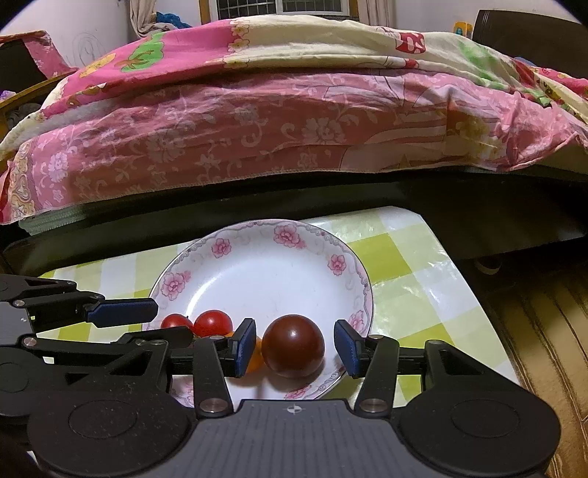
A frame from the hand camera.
Measured across, the dark round fruit at (293, 342) comes to 1.6 inches.
Going straight from the dark round fruit at (293, 342) to the red cherry tomato at (211, 322) covers 2.6 inches.
From the viewpoint of this photo, the dark round fruit at (293, 342) is 6.3 inches away.
